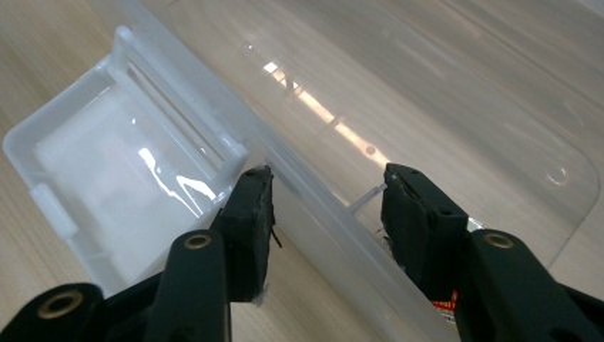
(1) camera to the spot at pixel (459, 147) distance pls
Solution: 7.8 inches.
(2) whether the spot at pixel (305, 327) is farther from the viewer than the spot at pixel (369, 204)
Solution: No.
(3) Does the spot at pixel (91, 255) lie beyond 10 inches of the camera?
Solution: No.
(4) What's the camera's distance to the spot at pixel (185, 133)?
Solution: 6.8 inches.
